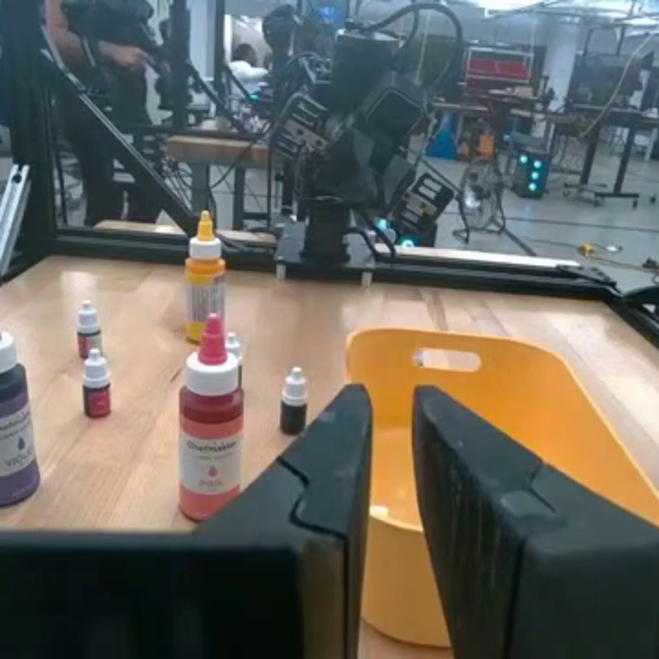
What forward distance along the approach axis separates the fingertips from the yellow-topped bottle located at (204, 264)?
It's 410 mm.

what sideways move puts the gripper in line with the yellow-topped bottle located at (204, 264)?
Just about 121 mm to the left.

Which way is the white cap located at (297, 383) from the gripper, left or right?
I'm going with left.

How far forward until the jaws are level with the white cap located at (297, 383)?
Looks like 277 mm.

